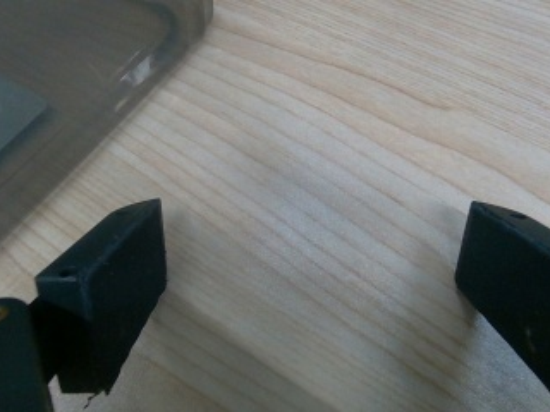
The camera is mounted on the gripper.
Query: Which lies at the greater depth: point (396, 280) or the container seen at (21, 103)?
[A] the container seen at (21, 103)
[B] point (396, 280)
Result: [A] the container seen at (21, 103)
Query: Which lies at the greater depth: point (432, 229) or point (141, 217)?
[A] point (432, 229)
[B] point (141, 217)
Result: [A] point (432, 229)
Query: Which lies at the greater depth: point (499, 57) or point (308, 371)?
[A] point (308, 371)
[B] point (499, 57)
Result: [B] point (499, 57)
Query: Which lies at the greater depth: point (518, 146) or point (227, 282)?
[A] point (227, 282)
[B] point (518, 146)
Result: [B] point (518, 146)
